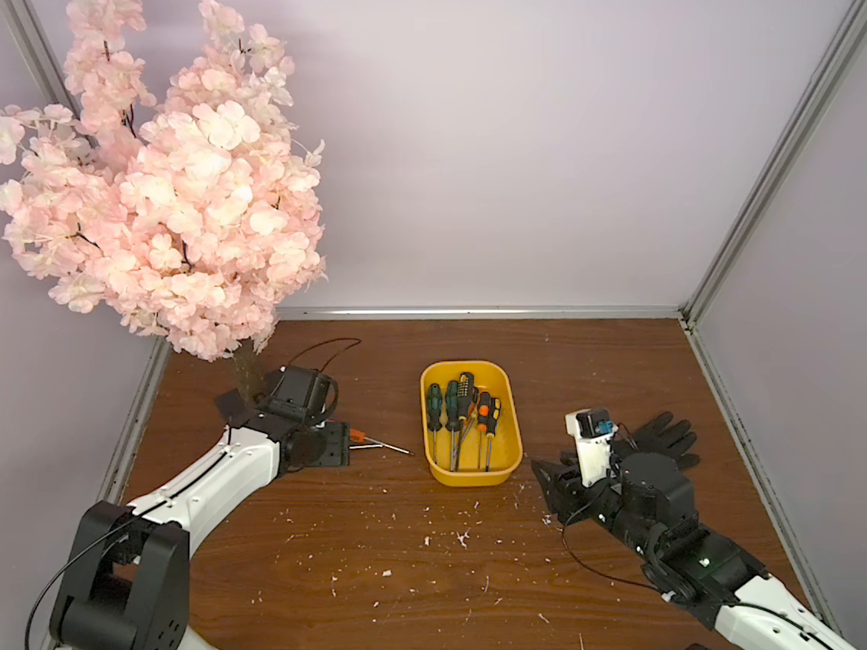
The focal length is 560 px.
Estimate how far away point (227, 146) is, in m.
0.524
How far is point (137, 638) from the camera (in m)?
0.445
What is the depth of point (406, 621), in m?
0.829
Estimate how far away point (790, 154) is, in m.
0.934
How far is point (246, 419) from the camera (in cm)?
66.1
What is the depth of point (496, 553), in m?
0.891
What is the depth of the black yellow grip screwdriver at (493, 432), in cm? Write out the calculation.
Edges: (490, 470), (496, 395)
Real span ≈ 13.9 cm
Apparent span = √((496 − 490)² + (470 − 395)²) = 75 px
Depth = focal length × real span / apparent span = 560 × 13.9 / 75 = 103.8 cm
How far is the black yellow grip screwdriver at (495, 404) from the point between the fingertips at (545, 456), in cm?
26.2
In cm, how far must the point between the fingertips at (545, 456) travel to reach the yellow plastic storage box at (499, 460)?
21.5
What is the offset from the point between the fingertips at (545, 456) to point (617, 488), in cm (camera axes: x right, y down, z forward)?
5.5, 1.8, -11.5
